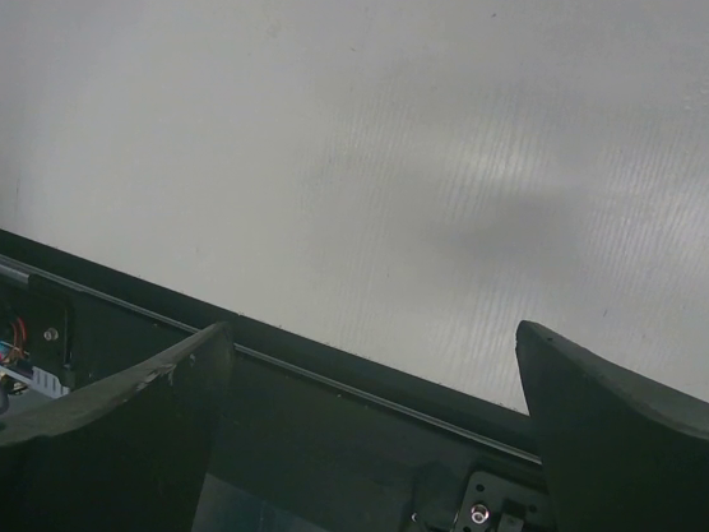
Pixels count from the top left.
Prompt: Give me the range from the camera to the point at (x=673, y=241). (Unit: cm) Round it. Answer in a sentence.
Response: Relative to the camera, the point at (x=673, y=241) sits at a depth of 30 cm.

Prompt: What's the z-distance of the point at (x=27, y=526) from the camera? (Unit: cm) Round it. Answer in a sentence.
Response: The z-distance from the camera to the point at (x=27, y=526) is 6 cm.

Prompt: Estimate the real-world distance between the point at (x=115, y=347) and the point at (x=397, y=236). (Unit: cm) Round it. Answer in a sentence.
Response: Between the point at (x=115, y=347) and the point at (x=397, y=236), the distance is 31 cm.

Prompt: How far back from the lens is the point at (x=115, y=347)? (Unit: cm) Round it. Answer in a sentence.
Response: The point at (x=115, y=347) sits 49 cm from the camera.

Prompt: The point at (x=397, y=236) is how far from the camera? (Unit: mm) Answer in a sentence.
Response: Seen from the camera, the point at (x=397, y=236) lies at a depth of 366 mm.

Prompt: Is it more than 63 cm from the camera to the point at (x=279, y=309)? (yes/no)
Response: No

